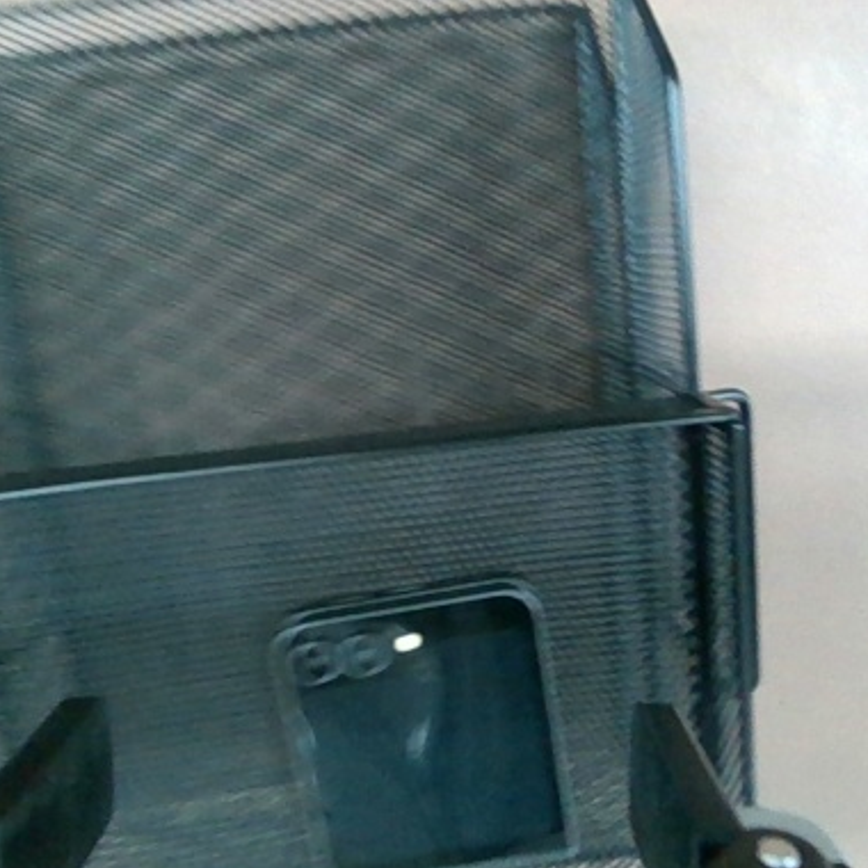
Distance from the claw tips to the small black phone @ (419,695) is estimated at 85 mm.
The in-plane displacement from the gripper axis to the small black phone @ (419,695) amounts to 6 mm right and 31 mm down.
